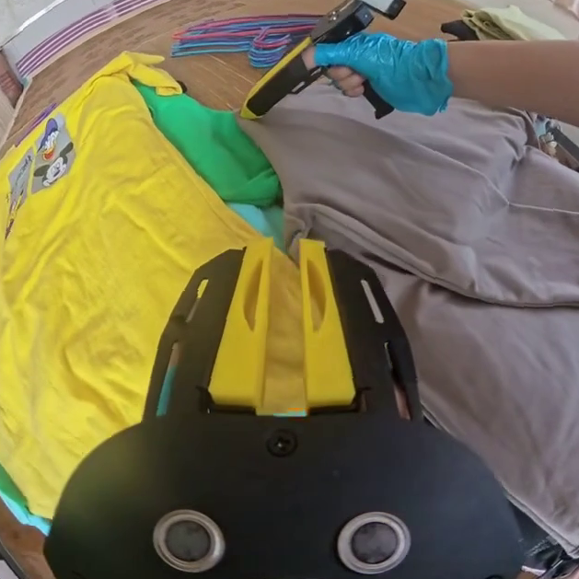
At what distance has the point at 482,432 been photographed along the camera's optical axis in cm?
15.1

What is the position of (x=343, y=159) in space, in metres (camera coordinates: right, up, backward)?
(0.060, 0.139, -0.254)

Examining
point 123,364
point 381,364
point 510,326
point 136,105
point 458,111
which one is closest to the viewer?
point 381,364

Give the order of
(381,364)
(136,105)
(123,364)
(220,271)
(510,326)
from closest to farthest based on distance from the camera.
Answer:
(381,364)
(220,271)
(510,326)
(123,364)
(136,105)

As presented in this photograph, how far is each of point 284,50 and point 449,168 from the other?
40.8 cm

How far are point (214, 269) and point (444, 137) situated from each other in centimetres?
35.4

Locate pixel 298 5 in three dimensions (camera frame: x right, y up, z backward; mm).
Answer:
(32, 1008, -567)

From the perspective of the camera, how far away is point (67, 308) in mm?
218

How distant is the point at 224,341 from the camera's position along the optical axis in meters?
0.079

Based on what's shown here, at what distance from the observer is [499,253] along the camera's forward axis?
0.208 m

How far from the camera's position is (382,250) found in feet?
0.706

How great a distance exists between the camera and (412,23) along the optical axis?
1.568ft

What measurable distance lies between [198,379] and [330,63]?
0.263 m

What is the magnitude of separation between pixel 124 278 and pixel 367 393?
0.244 metres

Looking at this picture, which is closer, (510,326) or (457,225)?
(510,326)

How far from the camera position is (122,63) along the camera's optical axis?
25.0cm

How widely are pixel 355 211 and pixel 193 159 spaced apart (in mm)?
194

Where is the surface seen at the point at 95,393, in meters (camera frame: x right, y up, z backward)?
(-0.181, -0.107, -0.200)

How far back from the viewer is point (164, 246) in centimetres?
22.7

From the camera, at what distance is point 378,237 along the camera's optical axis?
217 millimetres

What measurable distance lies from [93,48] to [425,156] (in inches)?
63.66

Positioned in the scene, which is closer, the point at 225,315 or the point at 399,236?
the point at 225,315
